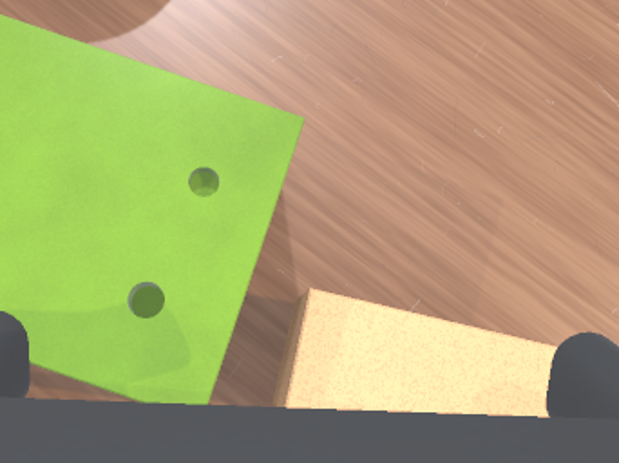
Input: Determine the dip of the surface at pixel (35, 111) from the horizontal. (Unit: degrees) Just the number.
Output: 0
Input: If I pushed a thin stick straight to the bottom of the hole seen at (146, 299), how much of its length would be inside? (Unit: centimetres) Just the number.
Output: 1
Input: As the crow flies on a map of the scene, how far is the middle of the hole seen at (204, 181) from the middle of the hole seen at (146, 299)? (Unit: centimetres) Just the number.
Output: 4
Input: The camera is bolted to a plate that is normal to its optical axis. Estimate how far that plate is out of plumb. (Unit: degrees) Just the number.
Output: 75
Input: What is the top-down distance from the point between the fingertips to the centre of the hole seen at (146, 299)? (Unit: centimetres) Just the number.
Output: 4
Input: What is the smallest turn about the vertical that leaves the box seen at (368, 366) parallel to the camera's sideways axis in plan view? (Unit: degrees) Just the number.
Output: 12
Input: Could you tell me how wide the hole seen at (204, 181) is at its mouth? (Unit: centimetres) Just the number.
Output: 1
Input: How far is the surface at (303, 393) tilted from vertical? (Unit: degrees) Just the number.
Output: 90
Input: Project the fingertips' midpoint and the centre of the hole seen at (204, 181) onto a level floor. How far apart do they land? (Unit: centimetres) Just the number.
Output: 6
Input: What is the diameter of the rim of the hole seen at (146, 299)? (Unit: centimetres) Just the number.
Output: 1
